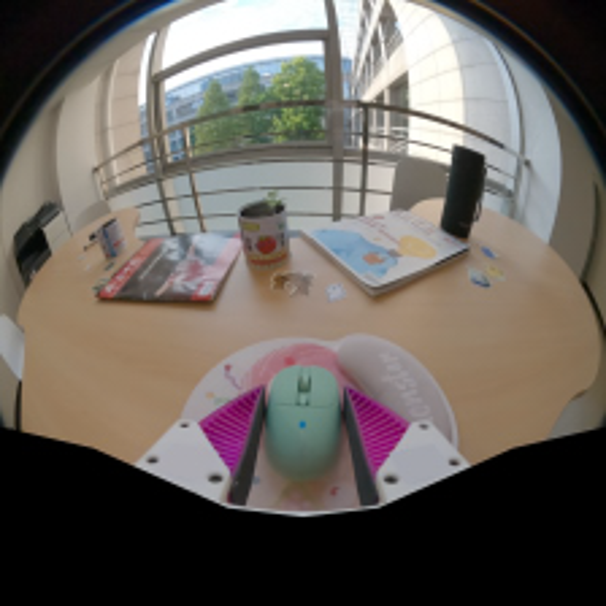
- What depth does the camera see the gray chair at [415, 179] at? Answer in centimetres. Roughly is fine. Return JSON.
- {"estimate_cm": 99}
